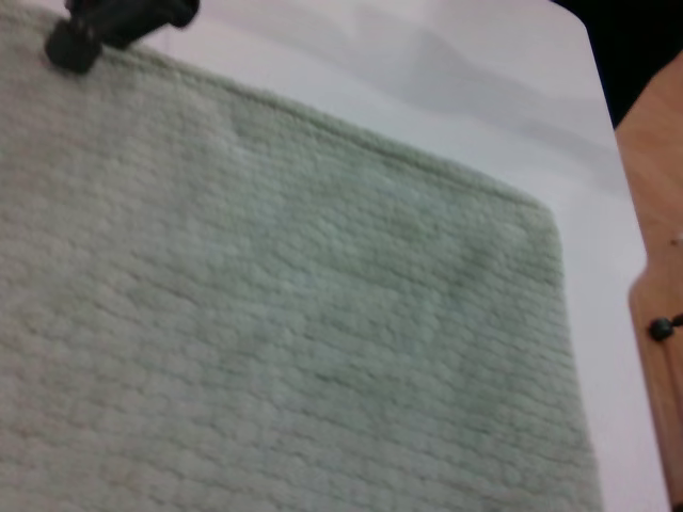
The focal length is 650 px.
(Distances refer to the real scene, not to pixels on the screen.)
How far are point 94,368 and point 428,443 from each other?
0.432 ft

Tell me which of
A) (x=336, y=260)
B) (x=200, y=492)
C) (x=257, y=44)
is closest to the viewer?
(x=200, y=492)

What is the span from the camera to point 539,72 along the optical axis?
570mm

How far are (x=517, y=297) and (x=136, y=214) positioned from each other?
0.195 meters

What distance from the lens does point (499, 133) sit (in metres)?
0.468

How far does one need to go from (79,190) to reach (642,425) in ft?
0.938

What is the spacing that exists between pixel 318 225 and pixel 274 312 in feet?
0.205

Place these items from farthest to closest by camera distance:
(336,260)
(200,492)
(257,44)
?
(257,44)
(336,260)
(200,492)

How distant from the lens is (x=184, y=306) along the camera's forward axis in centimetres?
26.3

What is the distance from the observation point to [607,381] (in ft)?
1.092

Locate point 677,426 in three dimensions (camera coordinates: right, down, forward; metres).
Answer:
(0.813, 0.398, 1.557)

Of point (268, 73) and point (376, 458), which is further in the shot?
point (268, 73)

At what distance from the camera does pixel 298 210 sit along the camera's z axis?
1.064 ft

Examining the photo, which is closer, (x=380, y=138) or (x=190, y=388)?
(x=190, y=388)

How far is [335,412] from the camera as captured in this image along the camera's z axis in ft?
0.842

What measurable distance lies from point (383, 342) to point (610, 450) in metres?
0.118

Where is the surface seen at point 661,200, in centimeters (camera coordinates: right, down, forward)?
(104.3, -18.8, 209.8)

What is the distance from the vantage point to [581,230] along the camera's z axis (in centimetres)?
41.9

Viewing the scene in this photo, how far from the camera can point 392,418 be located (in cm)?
26.4

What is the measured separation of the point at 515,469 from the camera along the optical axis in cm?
27.1

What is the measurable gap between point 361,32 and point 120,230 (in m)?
0.294

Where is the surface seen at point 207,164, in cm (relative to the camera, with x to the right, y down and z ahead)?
(-6.3, -4.7, 32.4)
